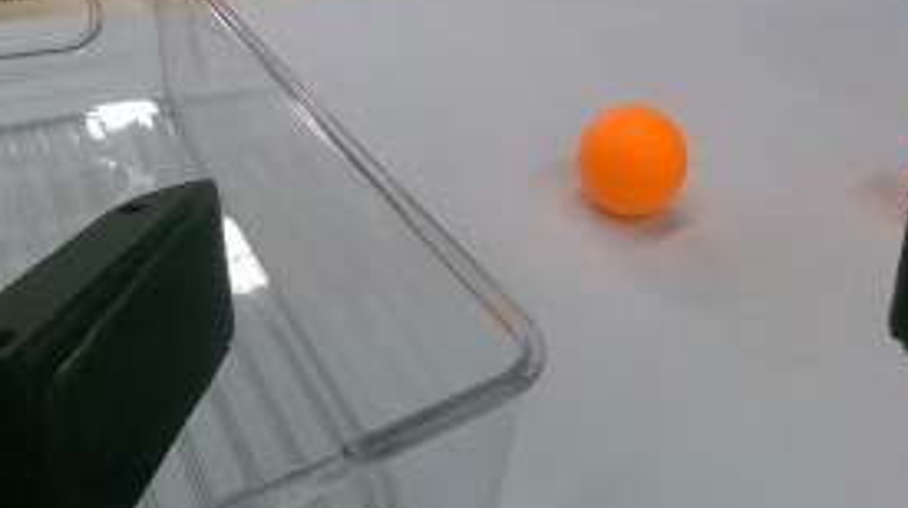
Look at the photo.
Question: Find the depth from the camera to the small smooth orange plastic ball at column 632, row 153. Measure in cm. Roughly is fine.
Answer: The small smooth orange plastic ball at column 632, row 153 is at a depth of 25 cm.

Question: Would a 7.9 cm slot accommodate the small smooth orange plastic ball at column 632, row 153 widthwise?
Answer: Yes.

